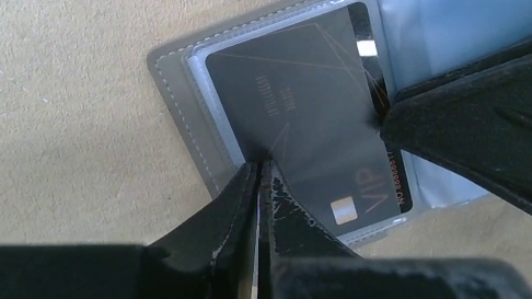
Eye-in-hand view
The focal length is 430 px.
The range from the camera to the dark credit card at pixel column 301, row 89 is 147 millimeters.
From where the picture was taken, the card holder at pixel column 435, row 8 is about 149 millimeters away.
In reality, the dark credit card at pixel column 301, row 89 is 54 millimeters wide.
